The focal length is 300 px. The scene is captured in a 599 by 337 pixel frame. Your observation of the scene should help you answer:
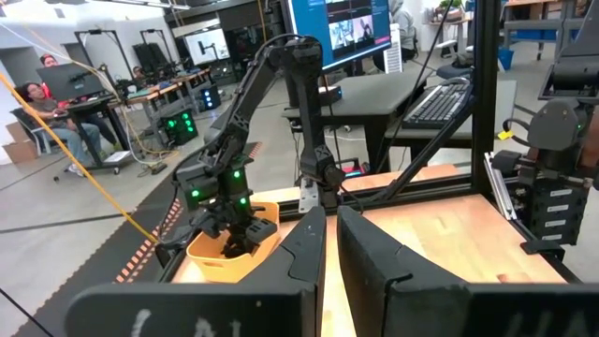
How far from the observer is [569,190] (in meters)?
0.68

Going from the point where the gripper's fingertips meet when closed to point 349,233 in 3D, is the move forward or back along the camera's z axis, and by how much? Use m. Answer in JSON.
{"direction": "back", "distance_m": 0.026}

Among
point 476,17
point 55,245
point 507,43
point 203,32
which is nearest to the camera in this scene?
point 476,17

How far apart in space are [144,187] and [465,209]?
340.6 cm

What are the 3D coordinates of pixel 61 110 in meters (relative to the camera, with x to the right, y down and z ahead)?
(-2.871, -0.719, 3.577)

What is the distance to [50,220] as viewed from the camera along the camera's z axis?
307.4 cm

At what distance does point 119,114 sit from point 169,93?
977mm

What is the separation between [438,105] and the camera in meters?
1.04

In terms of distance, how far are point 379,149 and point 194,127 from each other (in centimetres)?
420.4

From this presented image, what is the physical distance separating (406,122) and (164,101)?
15.858ft

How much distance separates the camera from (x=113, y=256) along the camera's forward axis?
2267 mm

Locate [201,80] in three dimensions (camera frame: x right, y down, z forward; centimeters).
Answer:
(-184.9, -168.4, 558.1)

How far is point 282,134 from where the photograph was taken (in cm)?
395.2

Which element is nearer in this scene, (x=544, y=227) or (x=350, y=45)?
(x=544, y=227)

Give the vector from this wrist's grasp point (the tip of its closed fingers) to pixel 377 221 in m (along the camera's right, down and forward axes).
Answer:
(0.163, 0.096, 0.583)

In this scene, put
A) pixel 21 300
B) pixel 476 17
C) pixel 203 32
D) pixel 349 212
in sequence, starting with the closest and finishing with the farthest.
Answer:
pixel 349 212
pixel 476 17
pixel 21 300
pixel 203 32

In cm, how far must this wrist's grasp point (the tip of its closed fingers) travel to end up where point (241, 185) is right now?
49.5

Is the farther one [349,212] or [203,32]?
[203,32]

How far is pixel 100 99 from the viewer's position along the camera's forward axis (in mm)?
3754

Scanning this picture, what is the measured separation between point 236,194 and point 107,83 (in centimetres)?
417.4

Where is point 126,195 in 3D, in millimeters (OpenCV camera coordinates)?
(-1890, 259, 3251)

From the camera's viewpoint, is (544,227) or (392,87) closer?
(544,227)

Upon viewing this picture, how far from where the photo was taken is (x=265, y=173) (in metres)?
3.00

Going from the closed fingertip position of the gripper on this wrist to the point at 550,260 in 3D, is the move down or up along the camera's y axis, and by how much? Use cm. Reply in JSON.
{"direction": "down", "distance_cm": 13.1}

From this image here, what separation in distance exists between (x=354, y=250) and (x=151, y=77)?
5643mm

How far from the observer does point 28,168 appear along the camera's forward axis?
15.702ft

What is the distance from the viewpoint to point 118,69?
4616 mm
